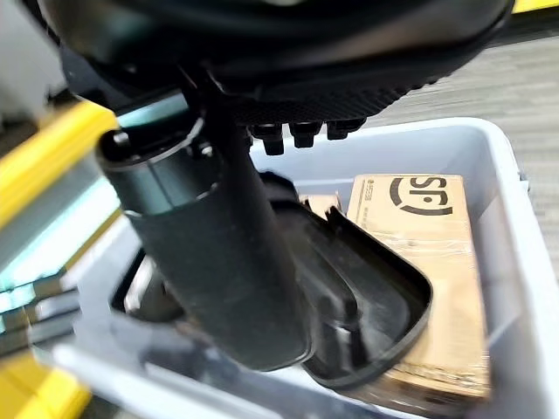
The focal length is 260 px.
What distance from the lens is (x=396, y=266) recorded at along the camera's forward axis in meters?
0.21

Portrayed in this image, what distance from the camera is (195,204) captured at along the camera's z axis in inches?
2.45

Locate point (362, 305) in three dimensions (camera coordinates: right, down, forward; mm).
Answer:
(62, 67, 200)

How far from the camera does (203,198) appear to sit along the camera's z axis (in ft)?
0.20

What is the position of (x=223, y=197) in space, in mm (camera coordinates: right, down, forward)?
(-14, -5, 65)

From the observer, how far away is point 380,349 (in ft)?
0.61

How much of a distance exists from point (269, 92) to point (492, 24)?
43 mm

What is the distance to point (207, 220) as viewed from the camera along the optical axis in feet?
0.21

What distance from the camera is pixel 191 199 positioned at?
0.06 m

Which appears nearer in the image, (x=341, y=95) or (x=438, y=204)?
(x=341, y=95)

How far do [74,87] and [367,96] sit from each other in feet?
0.23

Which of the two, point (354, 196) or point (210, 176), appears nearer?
point (210, 176)

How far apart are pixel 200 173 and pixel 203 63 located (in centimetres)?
2.3

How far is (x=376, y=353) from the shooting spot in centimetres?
18.6

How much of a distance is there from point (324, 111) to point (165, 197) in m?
0.05

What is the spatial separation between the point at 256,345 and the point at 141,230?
0.179 feet

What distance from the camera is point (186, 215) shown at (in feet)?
0.21

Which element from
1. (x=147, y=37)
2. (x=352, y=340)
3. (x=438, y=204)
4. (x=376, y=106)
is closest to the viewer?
(x=147, y=37)

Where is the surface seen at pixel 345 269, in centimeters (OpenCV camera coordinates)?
(5.5, 4.4, 22.2)

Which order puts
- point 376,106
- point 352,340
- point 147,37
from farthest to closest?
point 352,340 → point 376,106 → point 147,37

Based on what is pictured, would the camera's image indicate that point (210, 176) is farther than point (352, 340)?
No

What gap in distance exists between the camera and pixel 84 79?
0.06 m
